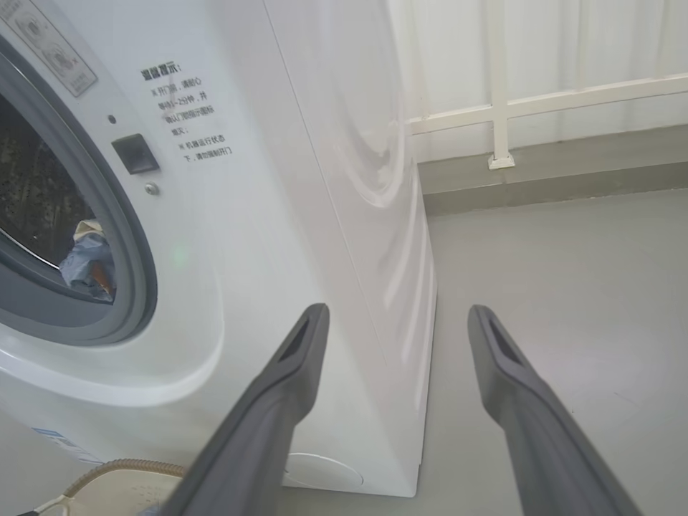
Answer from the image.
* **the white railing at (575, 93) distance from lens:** 90.4cm
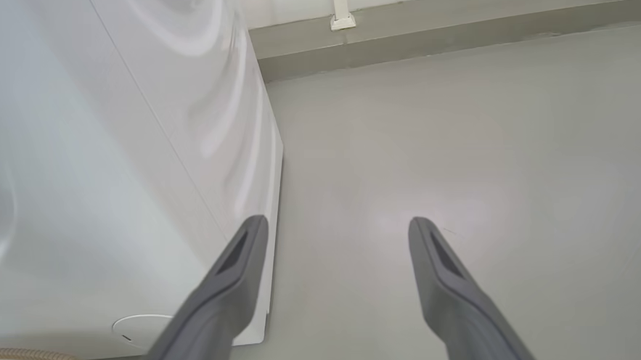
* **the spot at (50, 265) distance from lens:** 32.2cm
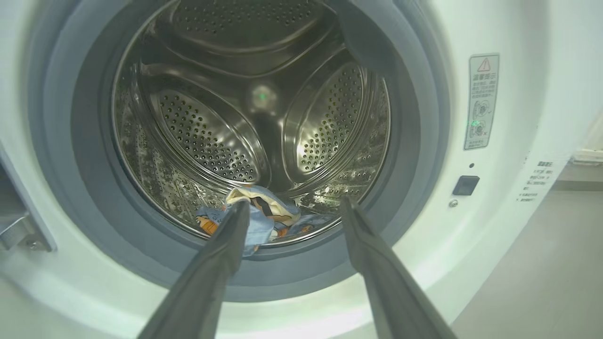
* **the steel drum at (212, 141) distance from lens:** 52.7cm
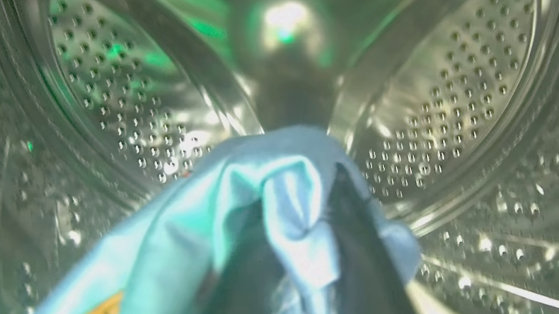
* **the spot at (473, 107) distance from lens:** 30.2cm
